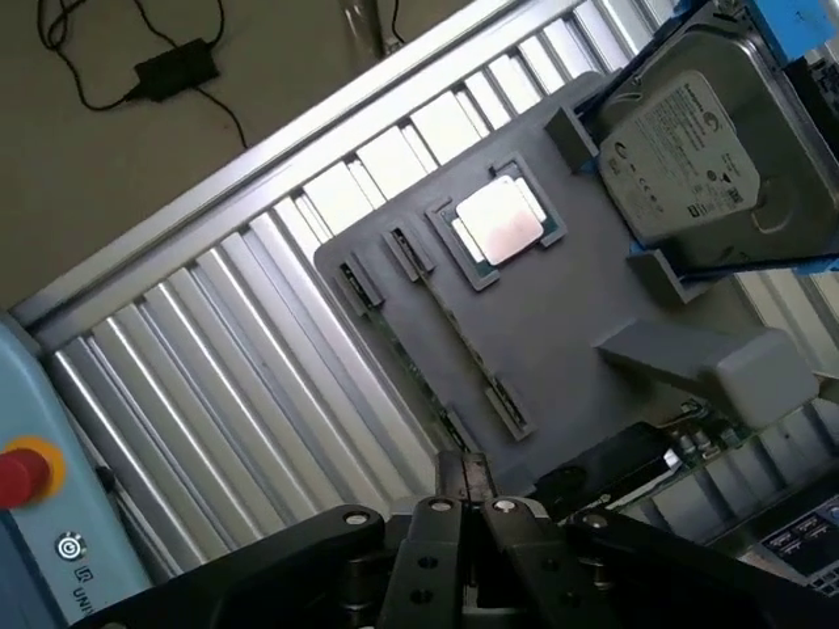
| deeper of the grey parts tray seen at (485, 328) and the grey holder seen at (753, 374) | The grey parts tray. |
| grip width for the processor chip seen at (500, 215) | 5.0 cm. |
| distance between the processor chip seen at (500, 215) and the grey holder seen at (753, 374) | 16.0 cm. |
